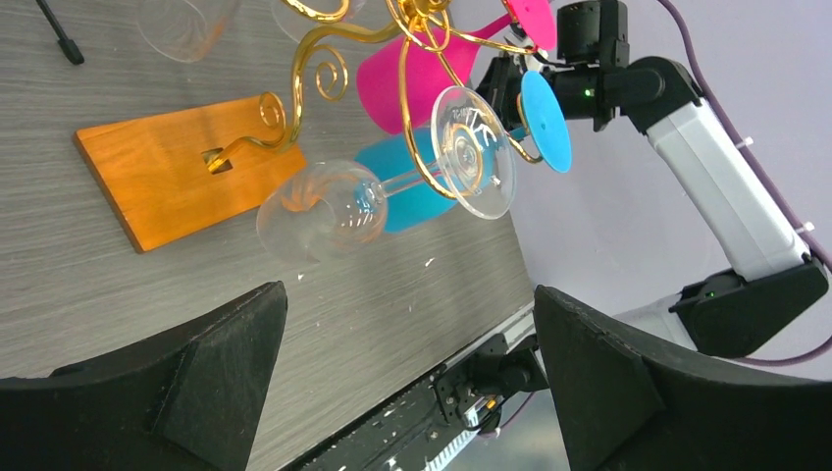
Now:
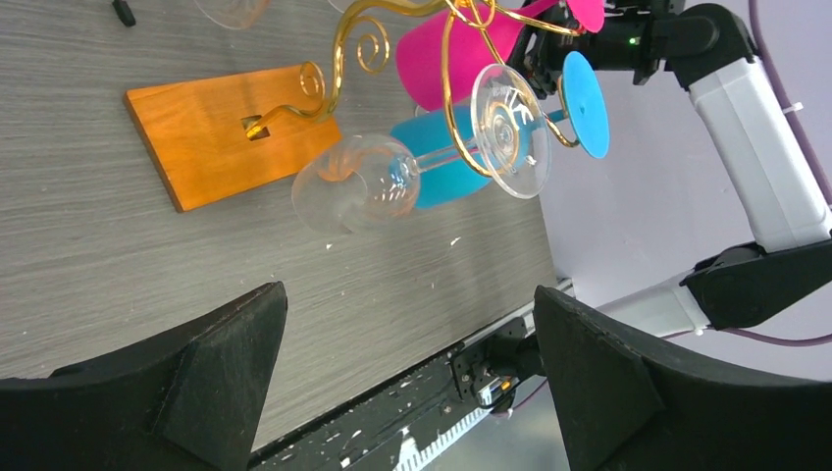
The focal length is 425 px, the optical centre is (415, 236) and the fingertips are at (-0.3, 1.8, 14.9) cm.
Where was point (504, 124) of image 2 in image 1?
[467, 145]
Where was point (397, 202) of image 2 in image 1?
[365, 228]
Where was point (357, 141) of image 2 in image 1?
[321, 168]
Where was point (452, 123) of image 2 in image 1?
[413, 146]
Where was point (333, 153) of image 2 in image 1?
[296, 182]
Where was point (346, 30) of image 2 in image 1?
[304, 59]
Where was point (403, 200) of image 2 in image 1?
[371, 225]
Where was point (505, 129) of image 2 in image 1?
[468, 150]
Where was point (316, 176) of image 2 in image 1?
[280, 206]
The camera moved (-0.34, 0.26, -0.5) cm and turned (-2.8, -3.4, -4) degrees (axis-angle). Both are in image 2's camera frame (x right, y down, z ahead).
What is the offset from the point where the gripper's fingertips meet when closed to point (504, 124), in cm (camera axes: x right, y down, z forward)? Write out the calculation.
In image 1: (467, 145)
Lens distortion: small
Corrected for the turn = (467, 145) rotated by (2.8, 3.4, 4) degrees = (501, 127)
Parallax in x = 501 - 504 = -3 px, too small to triangulate
Depth ≈ 20.8 cm
Right of the camera = (x - centre x) · depth / focal length = (504 - 415) · 20.8 / 425 = 4.4 cm
Down from the camera = (y - centre y) · depth / focal length = (124 - 236) · 20.8 / 425 = -5.5 cm
Offset = (right, down, depth) - fingertips = (4.4, -5.5, 20.8) - (-0.3, 1.8, 14.9) = (4.7, -7.3, 5.9) cm
Is that point where the fingertips would close? no
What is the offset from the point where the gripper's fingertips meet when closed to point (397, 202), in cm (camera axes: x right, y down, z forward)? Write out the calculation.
In image 1: (365, 228)
Lens distortion: small
Corrected for the turn = (365, 228) rotated by (2.8, 3.4, 4) degrees = (392, 205)
Parallax in x = 392 - 397 = -5 px, too small to triangulate
Depth ≈ 27.9 cm
Right of the camera = (x - centre x) · depth / focal length = (397 - 415) · 27.9 / 425 = -1.2 cm
Down from the camera = (y - centre y) · depth / focal length = (202 - 236) · 27.9 / 425 = -2.2 cm
Offset = (right, down, depth) - fingertips = (-1.2, -2.2, 27.9) - (-0.3, 1.8, 14.9) = (-0.9, -4.0, 13.0) cm
Is that point where the fingertips would close? no
